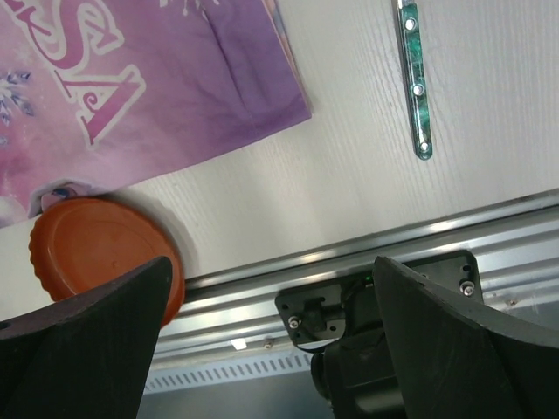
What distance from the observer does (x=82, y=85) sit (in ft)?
0.963

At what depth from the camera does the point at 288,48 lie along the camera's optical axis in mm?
262

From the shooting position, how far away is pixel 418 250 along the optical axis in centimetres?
32.4

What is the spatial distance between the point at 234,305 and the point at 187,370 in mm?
127

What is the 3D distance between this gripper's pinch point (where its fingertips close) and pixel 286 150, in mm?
168

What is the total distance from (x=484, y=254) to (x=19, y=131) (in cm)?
44.9

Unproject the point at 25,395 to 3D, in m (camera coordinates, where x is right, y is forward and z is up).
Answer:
(-0.047, 0.063, -0.034)

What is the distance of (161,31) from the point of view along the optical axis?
0.265m

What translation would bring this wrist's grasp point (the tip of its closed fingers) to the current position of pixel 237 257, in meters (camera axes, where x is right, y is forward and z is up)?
(-0.040, 0.205, -0.027)

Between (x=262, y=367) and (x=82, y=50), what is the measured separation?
14.78 inches

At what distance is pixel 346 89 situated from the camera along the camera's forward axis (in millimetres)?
272

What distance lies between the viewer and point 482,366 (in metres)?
0.071

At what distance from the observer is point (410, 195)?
30.3 cm

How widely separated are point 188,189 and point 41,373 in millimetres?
269

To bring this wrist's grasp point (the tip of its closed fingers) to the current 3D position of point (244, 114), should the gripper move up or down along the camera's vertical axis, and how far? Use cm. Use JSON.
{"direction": "up", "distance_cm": 10.1}

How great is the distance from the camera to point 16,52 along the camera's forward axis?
0.938 feet

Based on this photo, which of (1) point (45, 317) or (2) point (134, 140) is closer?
(1) point (45, 317)

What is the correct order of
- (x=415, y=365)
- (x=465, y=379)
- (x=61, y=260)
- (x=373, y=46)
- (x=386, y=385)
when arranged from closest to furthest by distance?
(x=465, y=379) → (x=415, y=365) → (x=386, y=385) → (x=373, y=46) → (x=61, y=260)

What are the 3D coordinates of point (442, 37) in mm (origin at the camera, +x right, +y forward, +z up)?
(120, 249, 129)

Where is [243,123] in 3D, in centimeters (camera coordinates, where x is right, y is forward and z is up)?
(-3.0, 28.7, 7.5)

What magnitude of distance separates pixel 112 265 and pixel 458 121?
1.215ft

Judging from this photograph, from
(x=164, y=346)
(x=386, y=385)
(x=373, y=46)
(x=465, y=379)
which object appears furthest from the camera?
(x=164, y=346)

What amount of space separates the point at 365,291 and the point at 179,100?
0.236m

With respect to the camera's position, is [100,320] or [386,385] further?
[386,385]

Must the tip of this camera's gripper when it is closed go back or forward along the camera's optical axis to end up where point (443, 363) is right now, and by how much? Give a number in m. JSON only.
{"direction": "back", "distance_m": 0.062}

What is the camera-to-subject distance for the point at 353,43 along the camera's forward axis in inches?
10.14

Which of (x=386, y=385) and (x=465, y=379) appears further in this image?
(x=386, y=385)
